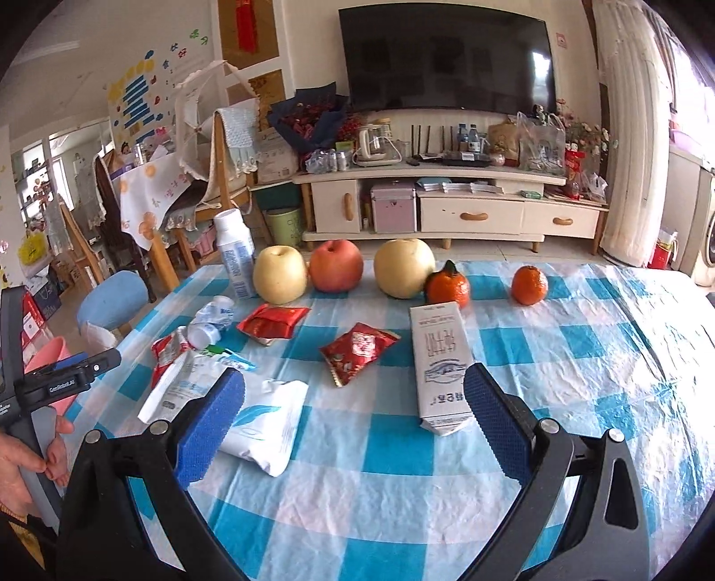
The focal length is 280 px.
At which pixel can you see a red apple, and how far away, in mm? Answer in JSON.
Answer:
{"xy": [336, 265], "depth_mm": 359}

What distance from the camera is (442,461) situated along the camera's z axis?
6.96 inches

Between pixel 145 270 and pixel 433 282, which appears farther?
pixel 145 270

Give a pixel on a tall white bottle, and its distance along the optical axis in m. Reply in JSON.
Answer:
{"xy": [233, 255], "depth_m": 0.362}

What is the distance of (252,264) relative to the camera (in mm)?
384

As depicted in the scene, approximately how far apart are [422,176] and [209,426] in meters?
1.456

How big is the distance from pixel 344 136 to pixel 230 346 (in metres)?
1.393

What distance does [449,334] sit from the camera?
251 mm

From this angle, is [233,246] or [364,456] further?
[233,246]

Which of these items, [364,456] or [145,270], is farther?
[145,270]

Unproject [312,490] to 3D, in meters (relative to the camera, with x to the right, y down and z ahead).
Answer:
(-0.031, 0.153, 0.169)

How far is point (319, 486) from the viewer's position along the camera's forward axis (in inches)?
6.76

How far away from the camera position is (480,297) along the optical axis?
33.9 cm

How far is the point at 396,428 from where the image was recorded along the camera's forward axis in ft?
0.690

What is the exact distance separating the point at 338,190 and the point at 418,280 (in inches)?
44.15

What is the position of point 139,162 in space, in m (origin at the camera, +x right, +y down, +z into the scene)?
(-1.098, -0.666, 0.963)

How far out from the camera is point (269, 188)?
145.1 cm

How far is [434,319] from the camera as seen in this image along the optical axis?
10.77 inches

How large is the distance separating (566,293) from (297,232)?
147.1 centimetres

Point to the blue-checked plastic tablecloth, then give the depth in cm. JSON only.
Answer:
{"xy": [581, 340], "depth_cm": 24.2}
